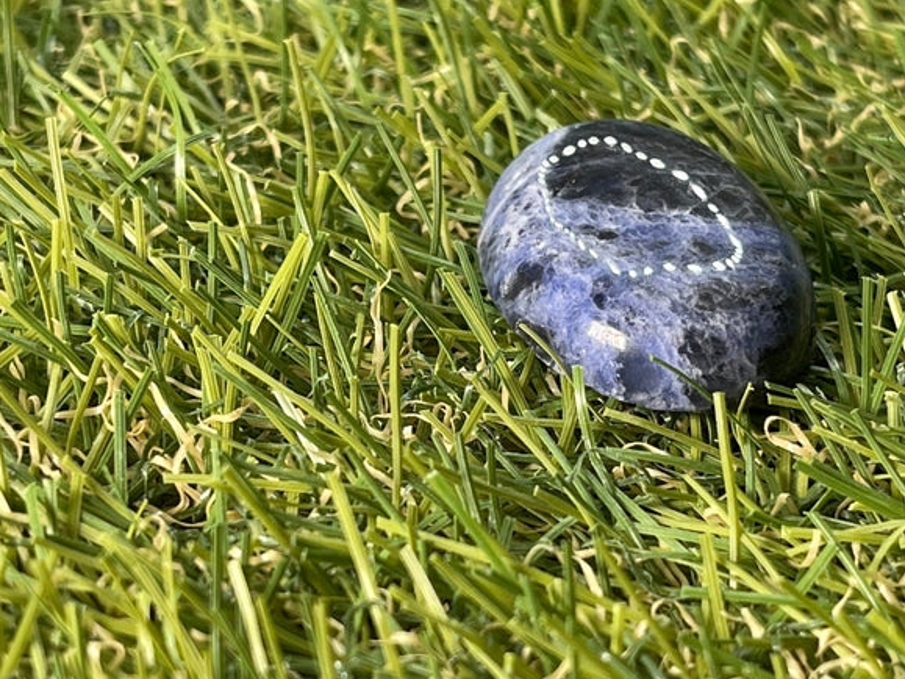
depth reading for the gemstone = 17.3 cm
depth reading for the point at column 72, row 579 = 15.6 cm
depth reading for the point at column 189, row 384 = 17.9 cm
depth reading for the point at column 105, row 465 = 16.9 cm
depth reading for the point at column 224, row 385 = 17.4 cm
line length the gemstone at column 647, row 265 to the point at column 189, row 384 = 4.5 cm
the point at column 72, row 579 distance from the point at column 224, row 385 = 2.6 cm
